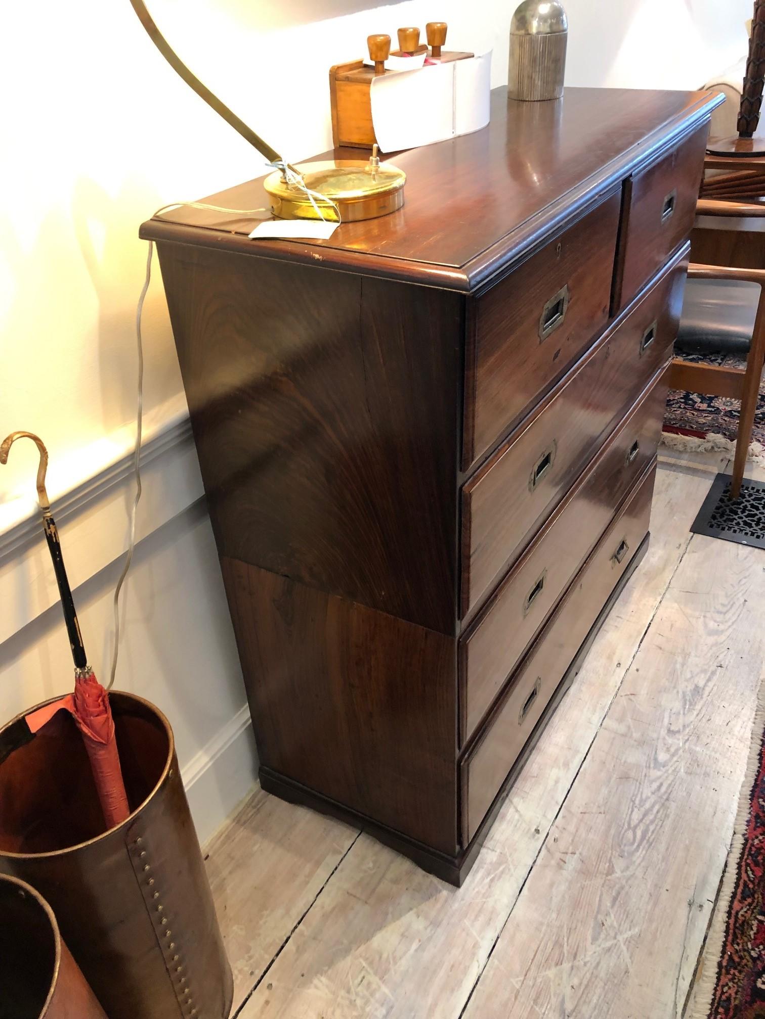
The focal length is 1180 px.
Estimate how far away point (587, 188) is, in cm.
176.9
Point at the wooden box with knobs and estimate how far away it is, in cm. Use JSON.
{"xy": [364, 75], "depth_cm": 204.5}
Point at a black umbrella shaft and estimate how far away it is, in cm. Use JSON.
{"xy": [65, 593], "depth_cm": 171.1}
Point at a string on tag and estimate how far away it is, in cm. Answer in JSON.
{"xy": [304, 187], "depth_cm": 168.9}
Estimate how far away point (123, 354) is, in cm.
186.6
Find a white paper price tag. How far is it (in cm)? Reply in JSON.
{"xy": [295, 229], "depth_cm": 165.7}
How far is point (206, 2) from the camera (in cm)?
182.3
